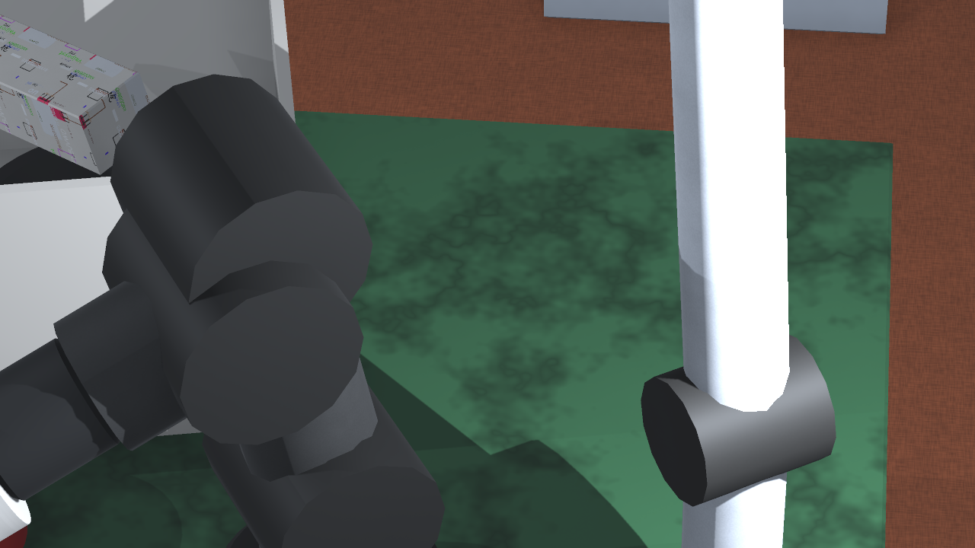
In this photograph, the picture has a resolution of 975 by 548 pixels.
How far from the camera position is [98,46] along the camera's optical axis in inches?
70.57

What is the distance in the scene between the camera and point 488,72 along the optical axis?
3.251 metres

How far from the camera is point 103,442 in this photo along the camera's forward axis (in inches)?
53.08

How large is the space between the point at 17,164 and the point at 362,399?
38.8 centimetres

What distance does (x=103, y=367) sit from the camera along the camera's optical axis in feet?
4.364

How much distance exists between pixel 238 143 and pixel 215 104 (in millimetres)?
30

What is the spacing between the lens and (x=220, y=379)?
4.340 feet

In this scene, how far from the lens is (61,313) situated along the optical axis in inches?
62.47

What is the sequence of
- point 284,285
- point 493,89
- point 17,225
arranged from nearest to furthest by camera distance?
1. point 284,285
2. point 17,225
3. point 493,89

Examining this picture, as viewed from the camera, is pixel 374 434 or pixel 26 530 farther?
pixel 26 530

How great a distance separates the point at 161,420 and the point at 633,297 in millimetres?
442

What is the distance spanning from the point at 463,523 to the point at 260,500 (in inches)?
7.01

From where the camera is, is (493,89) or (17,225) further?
(493,89)

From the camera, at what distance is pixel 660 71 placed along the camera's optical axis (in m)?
3.248

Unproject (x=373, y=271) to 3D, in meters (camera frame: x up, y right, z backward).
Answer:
(0.001, -0.063, -1.747)

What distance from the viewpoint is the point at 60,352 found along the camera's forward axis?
134.5 centimetres

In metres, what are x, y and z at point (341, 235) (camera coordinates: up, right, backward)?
(0.016, -0.062, -1.332)

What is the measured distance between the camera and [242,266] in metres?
1.317

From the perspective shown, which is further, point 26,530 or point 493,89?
point 493,89

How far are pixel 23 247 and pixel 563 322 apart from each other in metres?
0.315

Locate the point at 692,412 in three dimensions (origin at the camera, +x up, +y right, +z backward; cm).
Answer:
(-6.1, 8.9, -136.5)

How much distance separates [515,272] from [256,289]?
17.76 inches

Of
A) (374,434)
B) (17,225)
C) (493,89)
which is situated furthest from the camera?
(493,89)
